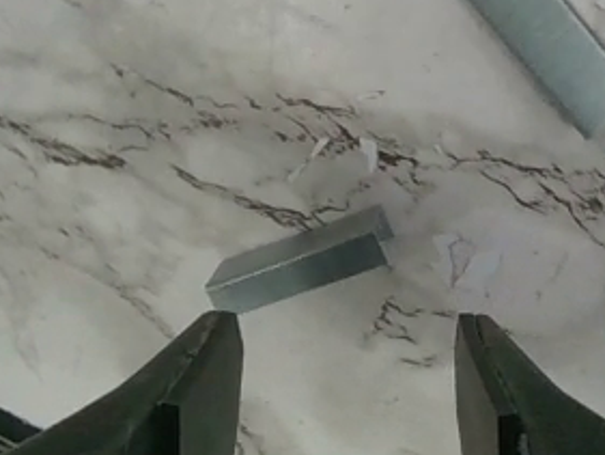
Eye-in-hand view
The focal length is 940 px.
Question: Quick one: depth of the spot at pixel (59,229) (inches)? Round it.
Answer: Depth: 8 in.

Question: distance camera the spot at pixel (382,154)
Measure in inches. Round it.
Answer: Estimated at 7 in.

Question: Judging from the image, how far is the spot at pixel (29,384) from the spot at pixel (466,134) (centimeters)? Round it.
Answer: Somewhere around 12 cm.

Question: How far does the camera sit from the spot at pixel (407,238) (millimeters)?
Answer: Around 185 mm.

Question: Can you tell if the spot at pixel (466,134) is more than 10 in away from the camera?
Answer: no

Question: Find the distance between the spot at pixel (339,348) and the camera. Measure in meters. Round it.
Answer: The spot at pixel (339,348) sits about 0.20 m away.

